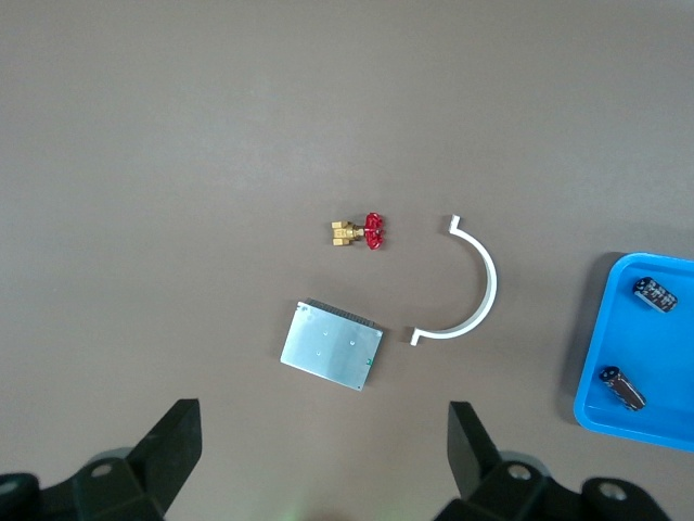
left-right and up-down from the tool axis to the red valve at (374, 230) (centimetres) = right: 4.3 and up: 7.3
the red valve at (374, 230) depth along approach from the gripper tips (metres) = 0.427
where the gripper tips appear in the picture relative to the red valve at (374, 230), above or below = below
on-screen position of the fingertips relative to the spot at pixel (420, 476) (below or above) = above
